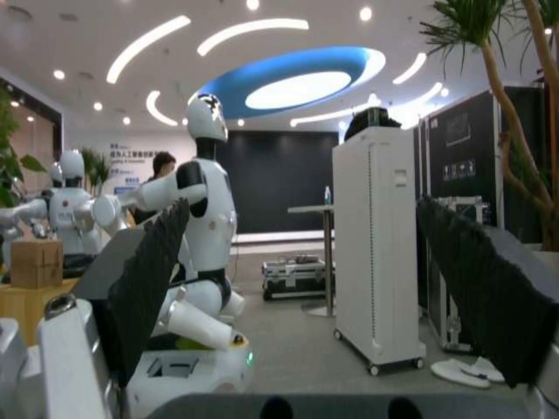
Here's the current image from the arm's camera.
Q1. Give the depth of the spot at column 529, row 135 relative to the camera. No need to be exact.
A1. I'd estimate 7 feet.

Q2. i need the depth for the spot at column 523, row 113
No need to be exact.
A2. The camera is 7 feet from the spot at column 523, row 113.

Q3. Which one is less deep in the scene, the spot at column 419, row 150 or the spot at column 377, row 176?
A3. It's the spot at column 377, row 176.

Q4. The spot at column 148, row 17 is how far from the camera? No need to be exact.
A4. Maybe 14 feet.

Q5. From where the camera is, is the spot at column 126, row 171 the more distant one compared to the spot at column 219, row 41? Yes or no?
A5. Yes.

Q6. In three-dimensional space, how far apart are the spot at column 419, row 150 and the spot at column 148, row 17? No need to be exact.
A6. Roughly 13 feet.

